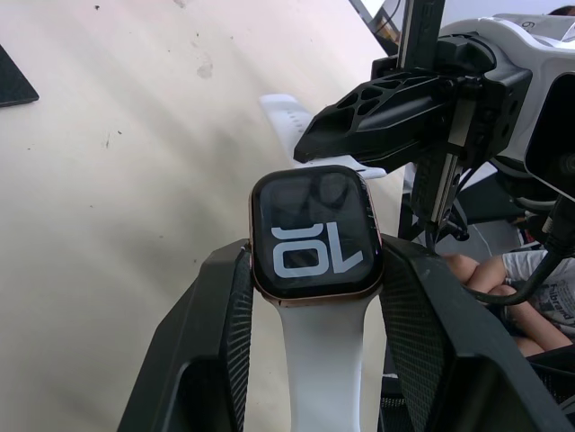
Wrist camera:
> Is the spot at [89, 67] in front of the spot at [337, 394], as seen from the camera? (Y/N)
N
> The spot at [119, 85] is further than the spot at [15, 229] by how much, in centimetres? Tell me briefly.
Close to 5.5 cm.
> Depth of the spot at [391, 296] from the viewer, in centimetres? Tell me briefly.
Somewhere near 8.7 cm.
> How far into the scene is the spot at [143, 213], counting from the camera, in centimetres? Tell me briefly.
About 16.3 cm.
